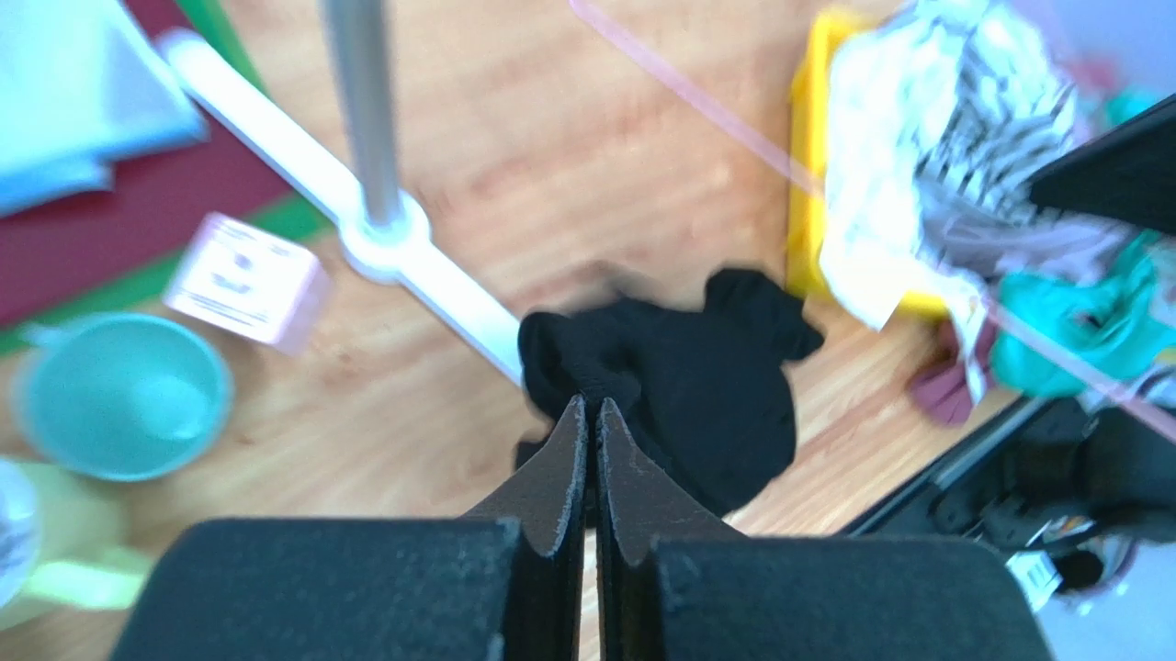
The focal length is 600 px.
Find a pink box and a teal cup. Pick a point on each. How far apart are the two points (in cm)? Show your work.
Pink box: at (251, 283), depth ≈ 34.0 cm
Teal cup: at (124, 382), depth ≈ 35.1 cm
Difference across the image ≈ 10.1 cm
Depth difference = 35.1 − 34.0 = 1.1 cm
Straight-line distance = √(difference across the image² + depth difference²) = √(10.1² + 1.1²) = 10.2 cm
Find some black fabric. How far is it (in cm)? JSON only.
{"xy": [684, 364], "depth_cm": 36.7}
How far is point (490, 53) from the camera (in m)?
0.484
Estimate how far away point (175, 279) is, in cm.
38.5
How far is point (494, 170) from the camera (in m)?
0.460
